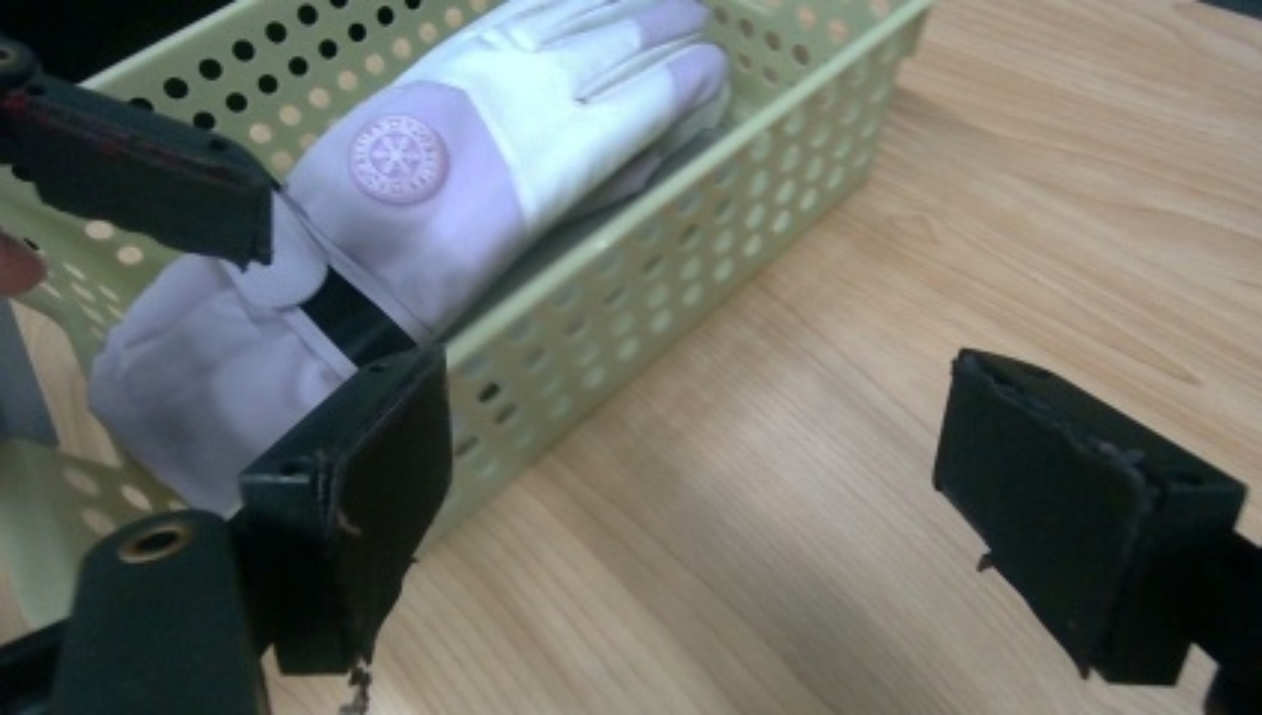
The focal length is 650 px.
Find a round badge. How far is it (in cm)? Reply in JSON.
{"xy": [397, 147], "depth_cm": 20.5}
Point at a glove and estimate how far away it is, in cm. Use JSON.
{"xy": [531, 120], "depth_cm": 20.8}
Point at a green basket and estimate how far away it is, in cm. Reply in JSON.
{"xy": [269, 67], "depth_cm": 27.3}
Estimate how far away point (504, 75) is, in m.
0.216
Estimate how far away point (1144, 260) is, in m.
0.232
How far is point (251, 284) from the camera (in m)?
0.184
